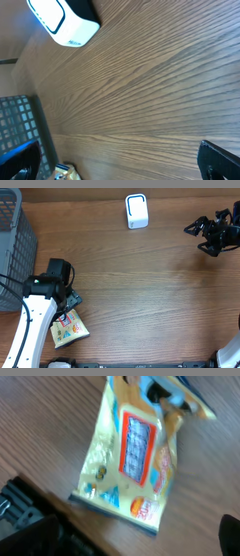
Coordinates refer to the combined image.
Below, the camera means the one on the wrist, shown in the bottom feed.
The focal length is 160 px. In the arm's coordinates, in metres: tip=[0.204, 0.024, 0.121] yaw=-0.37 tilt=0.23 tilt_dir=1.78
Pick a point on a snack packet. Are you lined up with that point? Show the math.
Snack packet: at (135, 456)
Spot straight below the gripper: (146, 474)
Offset right in the image ≈ -0.013 m
Offset up in the image ≈ 0.019 m
Image right, in the arm's axes = (cos(yaw), sin(yaw)) = (cos(-0.37), sin(-0.37)) = (0.932, -0.362)
Image up, in the arm's axes = (-sin(yaw), cos(yaw)) = (0.362, 0.932)
Move = offset right × image right + offset up × image up = -0.013 × (0.932, -0.362) + 0.019 × (0.362, 0.932) = (-0.005, 0.022) m
New position = tip + move = (0.204, 0.024) + (-0.005, 0.022) = (0.199, 0.046) m
Distance to move = √((-0.005)² + 0.022²) = 0.023 m
Lined up (within 0.02 m)? 0.023 ≥ 0.02, so no
